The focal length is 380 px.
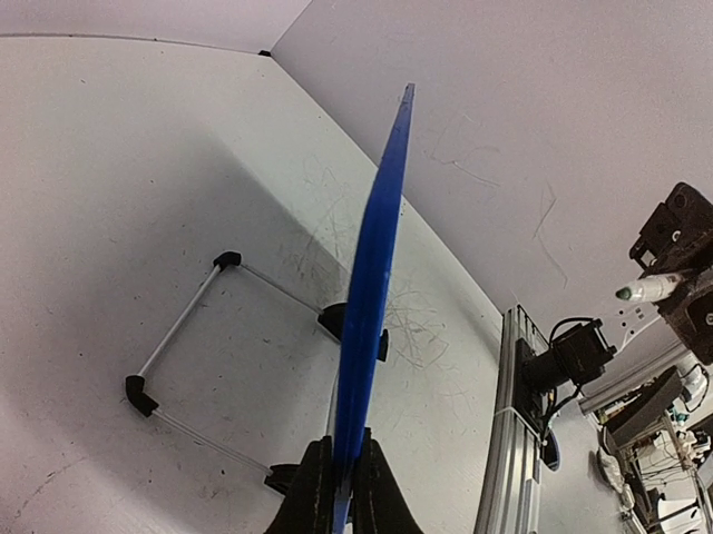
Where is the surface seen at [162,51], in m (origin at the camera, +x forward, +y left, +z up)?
(0.433, 0.259, 0.292)

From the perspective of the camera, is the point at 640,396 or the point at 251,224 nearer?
the point at 251,224

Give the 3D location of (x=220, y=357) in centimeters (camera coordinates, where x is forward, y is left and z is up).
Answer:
(24.9, 8.9, -6.8)

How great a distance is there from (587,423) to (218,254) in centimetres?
84.3

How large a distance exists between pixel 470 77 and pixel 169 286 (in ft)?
1.987

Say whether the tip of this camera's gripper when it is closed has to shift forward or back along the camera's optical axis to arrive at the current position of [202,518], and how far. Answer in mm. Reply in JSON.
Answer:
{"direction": "forward", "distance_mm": 77}

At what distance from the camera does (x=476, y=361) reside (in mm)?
508

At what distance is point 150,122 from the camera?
339 mm

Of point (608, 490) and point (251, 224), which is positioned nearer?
point (251, 224)

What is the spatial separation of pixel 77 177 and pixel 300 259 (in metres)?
0.223

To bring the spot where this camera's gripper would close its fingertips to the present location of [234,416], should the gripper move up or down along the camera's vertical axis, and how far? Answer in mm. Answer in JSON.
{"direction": "down", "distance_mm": 52}

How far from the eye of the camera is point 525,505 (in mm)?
352

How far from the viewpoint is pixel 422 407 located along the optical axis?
367 millimetres

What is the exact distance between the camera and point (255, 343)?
27.9 cm

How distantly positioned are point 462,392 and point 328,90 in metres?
0.600

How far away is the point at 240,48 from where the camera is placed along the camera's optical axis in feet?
2.105

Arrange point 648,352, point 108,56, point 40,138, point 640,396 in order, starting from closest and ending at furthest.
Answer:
point 40,138
point 108,56
point 648,352
point 640,396

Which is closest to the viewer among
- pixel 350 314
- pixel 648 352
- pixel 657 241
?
pixel 350 314

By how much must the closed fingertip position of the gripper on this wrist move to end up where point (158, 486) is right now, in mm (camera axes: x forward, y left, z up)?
(73, 105, -74)

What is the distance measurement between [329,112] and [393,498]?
0.742 m

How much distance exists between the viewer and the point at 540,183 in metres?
0.617

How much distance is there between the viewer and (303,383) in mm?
286

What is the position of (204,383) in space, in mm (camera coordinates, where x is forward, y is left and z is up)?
(229, 94, -81)

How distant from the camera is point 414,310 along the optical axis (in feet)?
1.544

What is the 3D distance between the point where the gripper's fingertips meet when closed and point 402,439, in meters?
0.257

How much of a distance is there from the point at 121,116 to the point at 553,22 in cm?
67.6

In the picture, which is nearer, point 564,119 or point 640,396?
point 564,119
